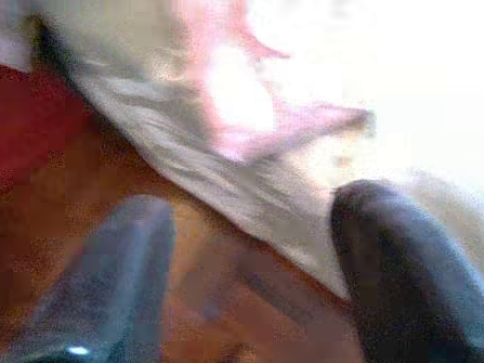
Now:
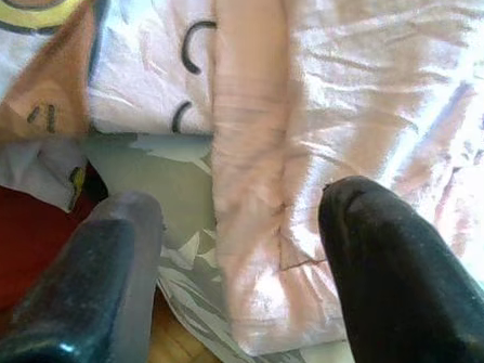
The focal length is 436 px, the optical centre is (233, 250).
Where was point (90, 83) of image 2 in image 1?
out of view
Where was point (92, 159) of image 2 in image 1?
[43, 2]
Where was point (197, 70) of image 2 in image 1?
out of view
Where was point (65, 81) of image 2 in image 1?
out of view
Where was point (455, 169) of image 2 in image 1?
out of view
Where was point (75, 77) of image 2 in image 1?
out of view
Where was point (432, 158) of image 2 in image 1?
out of view
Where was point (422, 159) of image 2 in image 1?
out of view
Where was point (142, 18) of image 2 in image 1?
out of view
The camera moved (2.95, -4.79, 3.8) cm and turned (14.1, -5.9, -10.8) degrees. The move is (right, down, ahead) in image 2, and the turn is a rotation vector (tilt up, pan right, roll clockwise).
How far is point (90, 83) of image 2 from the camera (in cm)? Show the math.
Same point in image 1: out of view, so can't triangulate
Depth ~ 25.1 cm
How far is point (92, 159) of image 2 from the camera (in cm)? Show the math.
Same point in image 1: (43, 2)
Lens distortion: small
Corrected for the turn = (43, 2) rotated by (-14.1, 5.9, 10.8) degrees = (144, 112)
Disparity in x = 144 - 92 = 52 px
Pixels from centre = 144 - 233 = -89 px
Depth = (focal length * move right - pixels from centre * move ahead) / disparity = (436 * 2.95 - (-89) * 3.8) / 52 = (1286.2 - (-338.2)) / 52 = 1624.4 / 52 = 31.2 cm
